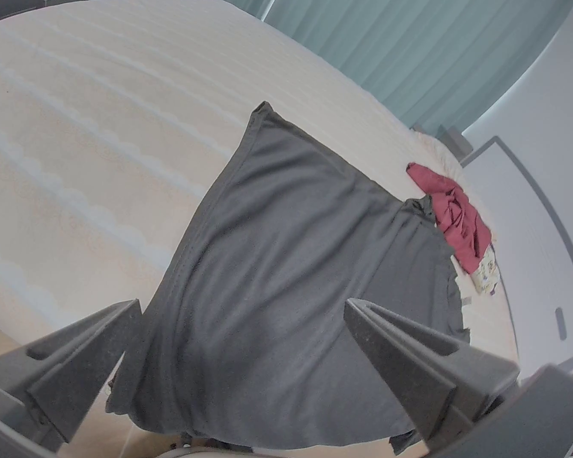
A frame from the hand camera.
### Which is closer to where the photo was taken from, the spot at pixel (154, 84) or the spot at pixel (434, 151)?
spot at pixel (154, 84)

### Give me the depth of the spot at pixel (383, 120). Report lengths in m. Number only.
0.963

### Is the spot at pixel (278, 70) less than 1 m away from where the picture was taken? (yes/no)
Yes.

